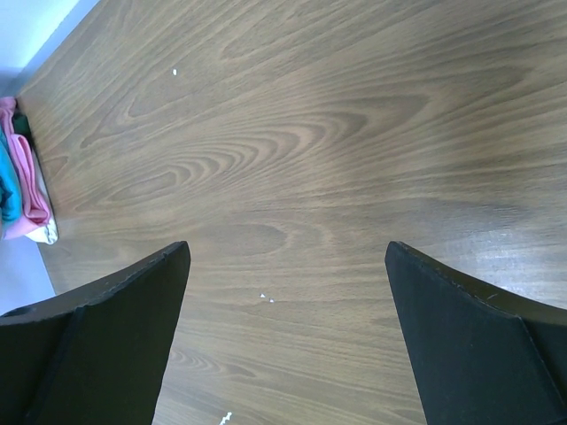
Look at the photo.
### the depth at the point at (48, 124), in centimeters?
About 52.9 centimeters.

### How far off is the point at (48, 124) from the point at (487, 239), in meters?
roughly 0.609 meters

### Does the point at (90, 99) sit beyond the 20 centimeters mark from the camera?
yes

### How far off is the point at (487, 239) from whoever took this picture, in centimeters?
The camera is 17.8 centimeters from the point at (487, 239).

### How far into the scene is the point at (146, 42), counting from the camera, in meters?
I'd estimate 0.326 meters.

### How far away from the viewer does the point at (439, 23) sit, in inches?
It's about 6.7 inches away.

